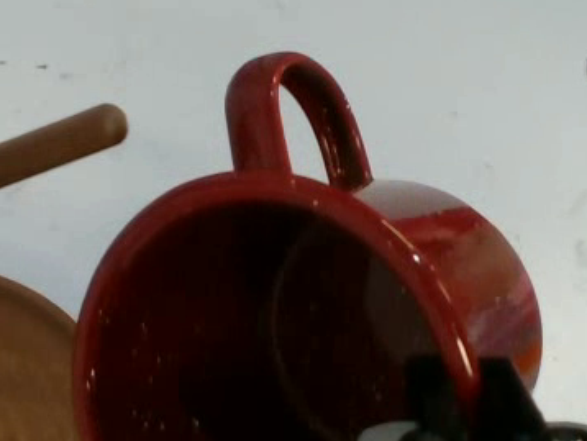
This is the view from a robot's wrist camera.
whether the point at (43, 277) is farther from the viewer than the point at (522, 145)
No.
The point at (318, 258): less than 400 mm from camera?
Yes.
Please tell me the depth of the point at (166, 187) as seen from the camera. In millimetres, please.
426 mm.
